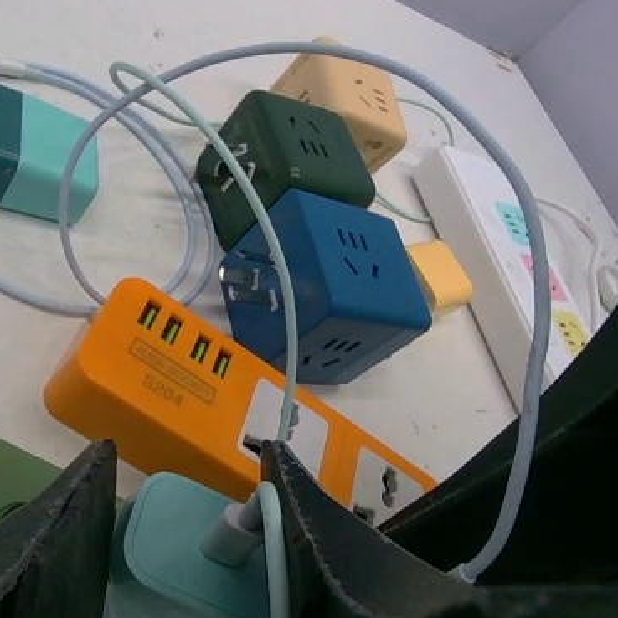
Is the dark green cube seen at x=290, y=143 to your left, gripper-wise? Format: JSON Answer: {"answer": false}
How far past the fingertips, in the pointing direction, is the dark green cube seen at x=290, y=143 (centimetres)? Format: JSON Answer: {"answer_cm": 17.1}
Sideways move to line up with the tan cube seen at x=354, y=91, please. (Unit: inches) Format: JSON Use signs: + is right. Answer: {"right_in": 3.0}
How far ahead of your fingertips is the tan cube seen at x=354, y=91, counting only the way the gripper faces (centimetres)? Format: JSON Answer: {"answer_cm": 24.3}
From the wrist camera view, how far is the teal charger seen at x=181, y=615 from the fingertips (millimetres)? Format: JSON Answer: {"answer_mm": 35}
